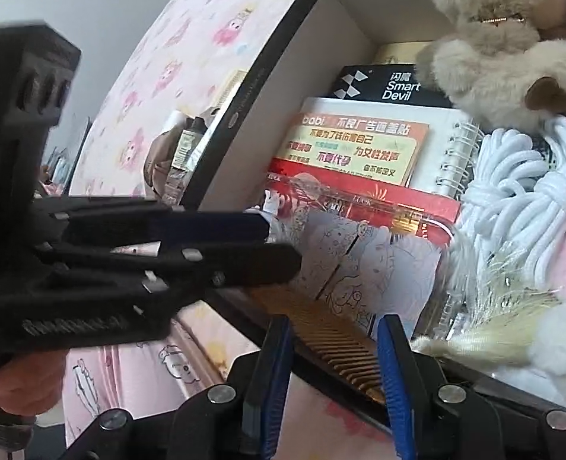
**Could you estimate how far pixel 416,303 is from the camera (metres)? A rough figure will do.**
0.15 metres

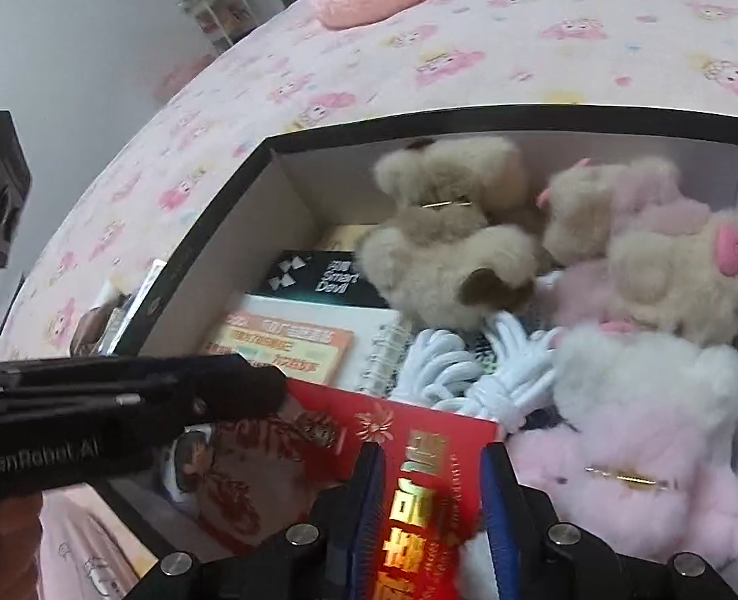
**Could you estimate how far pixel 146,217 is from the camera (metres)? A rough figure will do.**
0.56 metres

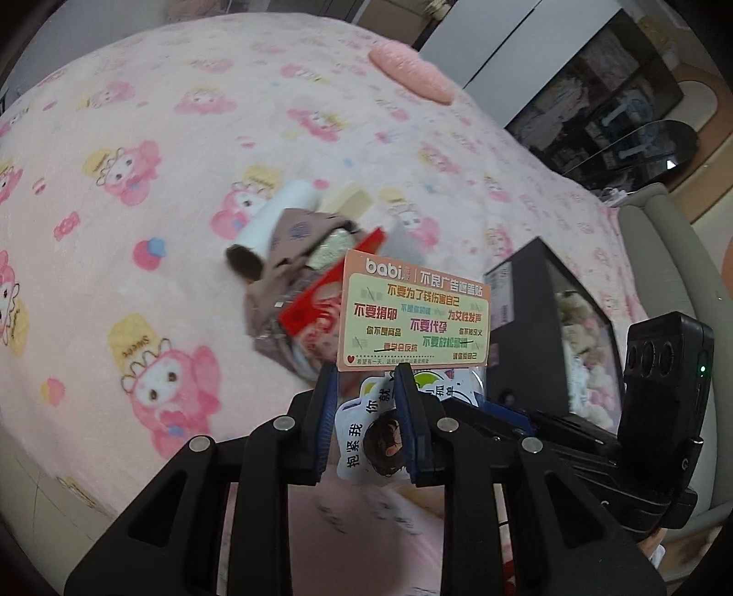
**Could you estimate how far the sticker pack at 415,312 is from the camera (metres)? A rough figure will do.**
0.14 metres

